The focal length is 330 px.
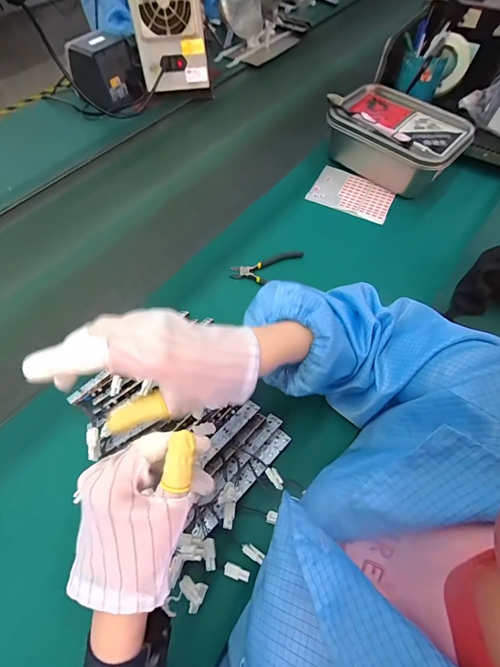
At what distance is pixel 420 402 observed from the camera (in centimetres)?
31.9

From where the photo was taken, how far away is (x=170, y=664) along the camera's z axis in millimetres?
306

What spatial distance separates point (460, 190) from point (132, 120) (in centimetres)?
76.1

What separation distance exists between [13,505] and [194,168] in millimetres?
679

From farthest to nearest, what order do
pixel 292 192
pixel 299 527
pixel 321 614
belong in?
pixel 292 192, pixel 299 527, pixel 321 614

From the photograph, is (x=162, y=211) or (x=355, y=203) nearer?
(x=355, y=203)

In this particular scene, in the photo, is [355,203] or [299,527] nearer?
[299,527]

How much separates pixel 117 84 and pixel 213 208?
40.1 cm

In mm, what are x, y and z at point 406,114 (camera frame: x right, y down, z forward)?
(309, -433, 643)

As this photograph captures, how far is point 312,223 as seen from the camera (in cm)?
63.9

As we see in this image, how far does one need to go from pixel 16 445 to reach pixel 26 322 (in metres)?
0.39

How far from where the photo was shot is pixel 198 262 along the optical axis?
20.21 inches

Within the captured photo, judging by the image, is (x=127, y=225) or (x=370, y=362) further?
(x=127, y=225)

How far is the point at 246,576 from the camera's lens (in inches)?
13.22

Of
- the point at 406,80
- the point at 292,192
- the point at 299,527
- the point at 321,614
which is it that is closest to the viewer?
the point at 321,614

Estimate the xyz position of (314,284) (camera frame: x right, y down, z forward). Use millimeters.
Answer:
(130, -98, 655)

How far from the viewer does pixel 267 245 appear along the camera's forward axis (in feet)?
2.02

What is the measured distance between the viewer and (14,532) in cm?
37.9

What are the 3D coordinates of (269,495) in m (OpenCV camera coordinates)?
(0.022, 0.185, 0.377)

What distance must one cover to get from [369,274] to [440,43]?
561mm

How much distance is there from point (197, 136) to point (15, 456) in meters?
0.84

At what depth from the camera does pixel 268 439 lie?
404mm

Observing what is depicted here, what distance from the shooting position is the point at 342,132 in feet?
2.06
